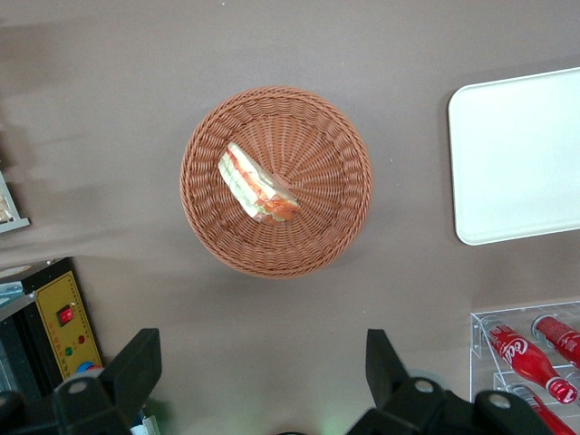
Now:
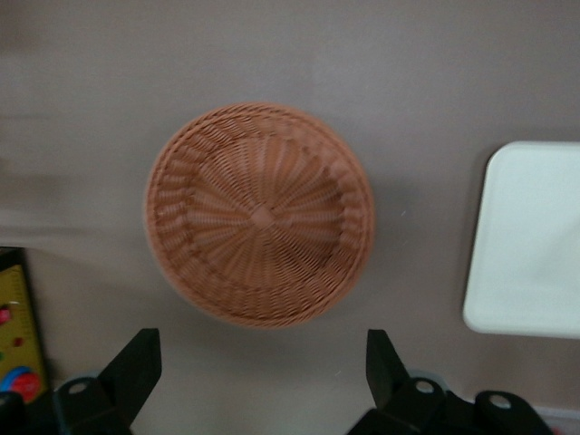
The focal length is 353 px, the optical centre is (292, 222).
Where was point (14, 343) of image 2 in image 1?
[79, 340]
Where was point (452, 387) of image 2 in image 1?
[461, 301]
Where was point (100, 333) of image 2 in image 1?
[150, 322]
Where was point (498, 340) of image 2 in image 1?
[489, 251]
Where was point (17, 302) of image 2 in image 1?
[75, 303]
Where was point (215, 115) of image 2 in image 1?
[228, 104]
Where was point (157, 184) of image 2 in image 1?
[188, 170]
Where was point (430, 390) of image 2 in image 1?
on the gripper
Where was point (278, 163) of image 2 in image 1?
[283, 137]
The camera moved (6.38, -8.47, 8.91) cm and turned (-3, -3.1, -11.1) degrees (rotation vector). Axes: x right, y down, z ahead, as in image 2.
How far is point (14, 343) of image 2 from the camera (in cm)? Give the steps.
In image 1: (79, 340)
Lens distortion: small
Corrected for the turn = (79, 340) rotated by (3, 3.1, 11.1) degrees = (91, 277)
Parallax in x = 91 - 14 = 77 px
Pixels from centre = 91 - 292 = -201 px
Depth = (focal length · move right - pixels from centre · move ahead) / parallax = (353 · 6.38 - (-201) · 8.91) / 77 = (2252.14 - (-1790.91)) / 77 = 4043.05 / 77 = 52.5 cm
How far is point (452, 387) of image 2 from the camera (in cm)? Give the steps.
In image 1: (461, 301)
Lens distortion: small
Corrected for the turn = (461, 301) rotated by (3, 3.1, 11.1) degrees = (466, 317)
Parallax in y = 317 - 387 = -70 px
Pixels from centre = 317 - 222 = 95 px
Depth = (focal length · move down - pixels from centre · move ahead) / parallax = (353 · (-8.47) - 95 · 8.91) / (-70) = (-2989.91 - 846.45) / (-70) = -3836.36 / (-70) = 54.8 cm
